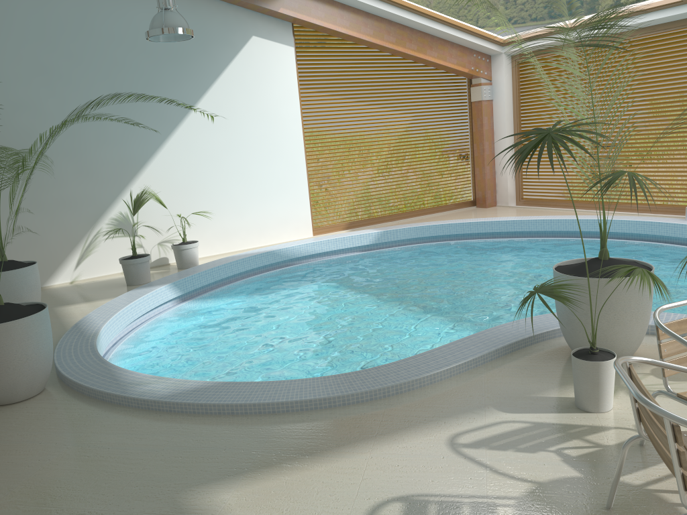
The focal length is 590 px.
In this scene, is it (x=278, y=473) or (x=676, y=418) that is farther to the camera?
(x=278, y=473)

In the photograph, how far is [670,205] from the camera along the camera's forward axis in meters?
9.95

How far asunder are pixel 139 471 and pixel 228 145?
23.1ft

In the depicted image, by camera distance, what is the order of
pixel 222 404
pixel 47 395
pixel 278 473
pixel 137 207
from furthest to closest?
pixel 137 207, pixel 47 395, pixel 222 404, pixel 278 473

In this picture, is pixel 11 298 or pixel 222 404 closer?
pixel 222 404

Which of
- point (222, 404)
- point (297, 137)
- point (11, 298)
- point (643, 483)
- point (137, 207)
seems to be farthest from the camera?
point (297, 137)

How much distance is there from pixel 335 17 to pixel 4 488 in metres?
8.76

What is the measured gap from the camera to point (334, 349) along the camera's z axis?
566 centimetres

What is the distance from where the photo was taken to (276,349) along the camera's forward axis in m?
5.83

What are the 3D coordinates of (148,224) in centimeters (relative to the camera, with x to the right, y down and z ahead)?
(-298, -51, 909)

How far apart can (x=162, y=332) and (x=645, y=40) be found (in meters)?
8.87

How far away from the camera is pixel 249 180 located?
32.4ft

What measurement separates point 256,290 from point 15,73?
431 cm

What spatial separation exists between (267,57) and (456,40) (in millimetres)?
3811

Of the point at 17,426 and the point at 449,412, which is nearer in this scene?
the point at 449,412

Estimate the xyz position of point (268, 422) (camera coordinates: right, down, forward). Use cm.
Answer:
(-47, 104, 374)

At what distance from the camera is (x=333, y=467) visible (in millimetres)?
3161

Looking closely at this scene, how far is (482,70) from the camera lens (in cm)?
1191

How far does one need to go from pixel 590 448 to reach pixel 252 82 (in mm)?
8123

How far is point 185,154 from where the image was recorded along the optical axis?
9257mm

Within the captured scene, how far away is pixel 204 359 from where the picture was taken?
571cm

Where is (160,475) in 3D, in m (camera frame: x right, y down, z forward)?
(-1.00, 1.18, 3.24)

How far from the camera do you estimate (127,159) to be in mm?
8809
